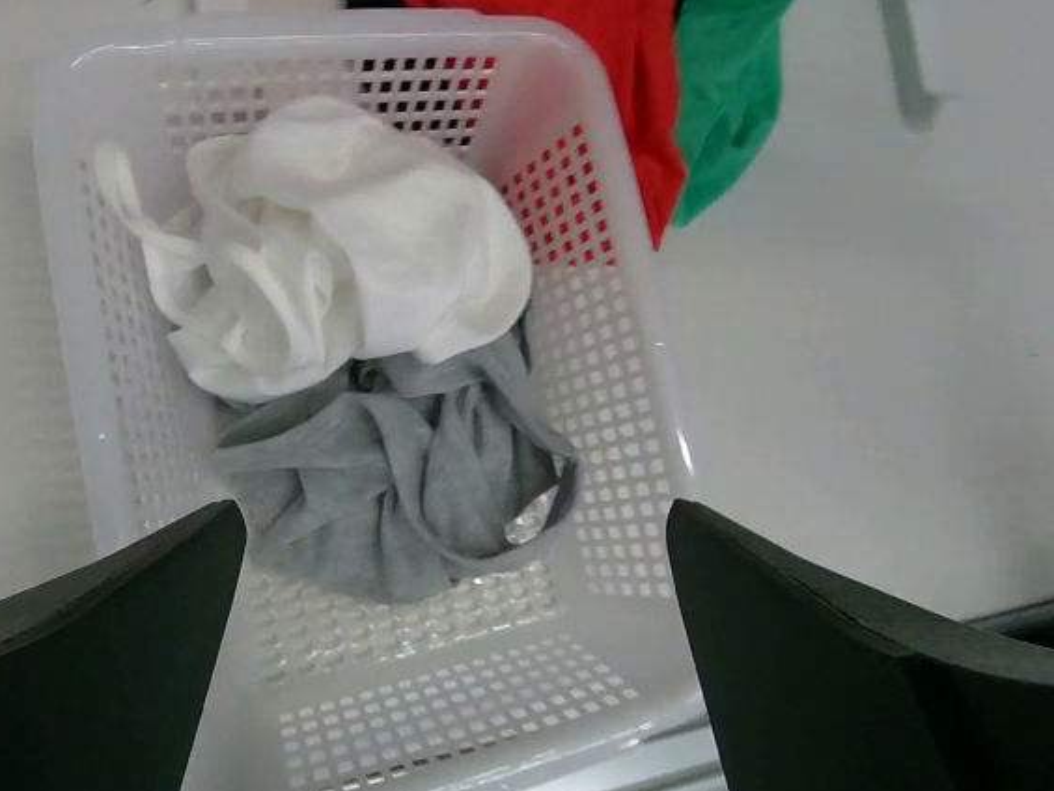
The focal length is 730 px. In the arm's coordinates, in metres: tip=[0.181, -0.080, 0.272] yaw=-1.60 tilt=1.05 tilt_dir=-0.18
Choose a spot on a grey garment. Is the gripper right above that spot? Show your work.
Grey garment: at (379, 480)
Where the gripper would land: (345, 524)
Gap right in the picture ≈ 0.015 m
Gap up in the picture ≈ 0.022 m
Picture right, in the arm's axes = (cos(yaw), sin(yaw)) = (cos(-1.60), sin(-1.60)) = (-0.029, -1.000)
Picture up, in the arm's axes = (-sin(yaw), cos(yaw)) = (1.000, -0.029)
Move = gap right × picture right + gap up × picture up = 0.015 × (-0.029, -1.000) + 0.022 × (1.000, -0.029) = (0.022, -0.016) m
New position = tip + move = (0.181, -0.080) + (0.022, -0.016) = (0.203, -0.096) m
Length of the move = √(0.022² + (-0.016)²) = 0.027 m
Lined up (within 0.02 m)? 0.027 ≥ 0.02, so no
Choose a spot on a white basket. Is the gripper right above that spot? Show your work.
White basket: at (359, 722)
Where the gripper would land: (345, 524)
Gap right in the picture ≈ 0.007 m
Gap up in the picture ≈ -0.096 m
Picture right, in the arm's axes = (cos(yaw), sin(yaw)) = (cos(-1.60), sin(-1.60)) = (-0.029, -1.000)
Picture up, in the arm's axes = (-sin(yaw), cos(yaw)) = (1.000, -0.029)
Move = gap right × picture right + gap up × picture up = 0.007 × (-0.029, -1.000) + (-0.096) × (1.000, -0.029) = (-0.096, -0.004) m
New position = tip + move = (0.181, -0.080) + (-0.096, -0.004) = (0.085, -0.084) m
Length of the move = √((-0.096)² + (-0.004)²) = 0.096 m
Lined up (within 0.02 m)? 0.096 ≥ 0.02, so no
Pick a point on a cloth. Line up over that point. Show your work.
Cloth: at (338, 239)
Where the gripper would land: (345, 524)
Gap right in the picture ≈ -0.014 m
Gap up in the picture ≈ 0.113 m
Picture right, in the arm's axes = (cos(yaw), sin(yaw)) = (cos(-1.60), sin(-1.60)) = (-0.029, -1.000)
Picture up, in the arm's axes = (-sin(yaw), cos(yaw)) = (1.000, -0.029)
Move = gap right × picture right + gap up × picture up = -0.014 × (-0.029, -1.000) + 0.113 × (1.000, -0.029) = (0.113, 0.011) m
New position = tip + move = (0.181, -0.080) + (0.113, 0.011) = (0.294, -0.069) m
Length of the move = √(0.113² + 0.011²) = 0.114 m
Lined up before the move (within 0.02 m)? 0.114 ≥ 0.02, so no
